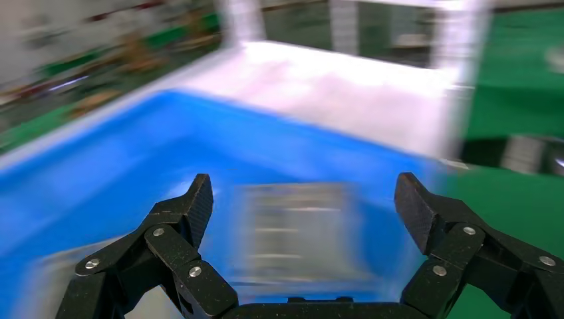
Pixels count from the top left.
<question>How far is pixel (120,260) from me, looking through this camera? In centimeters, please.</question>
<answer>Roughly 9.5 centimeters.</answer>
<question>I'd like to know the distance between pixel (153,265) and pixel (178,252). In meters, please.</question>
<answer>Roughly 0.015 meters.</answer>
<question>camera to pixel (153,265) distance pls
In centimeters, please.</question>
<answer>Roughly 10.2 centimeters.</answer>
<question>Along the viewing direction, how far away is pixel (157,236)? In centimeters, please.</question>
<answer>Roughly 10.3 centimeters.</answer>
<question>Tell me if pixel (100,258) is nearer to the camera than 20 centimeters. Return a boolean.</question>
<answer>True</answer>
